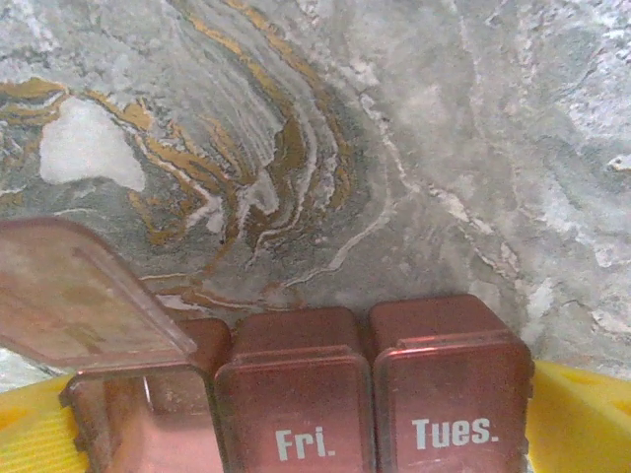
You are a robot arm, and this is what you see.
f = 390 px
Measured from the camera, the containers @ (375, 394) is 7.4 centimeters away.
Straight-line distance, the containers @ (375, 394) to the spot at (267, 323): 2.7 centimeters.
The spot at (267, 323) is at a depth of 8.4 centimeters.
From the viewpoint of this photo, the spot at (50, 61) is 7.3 centimeters away.
The direct distance between the spot at (21, 214) and the spot at (85, 57) works out to 3.6 centimeters.
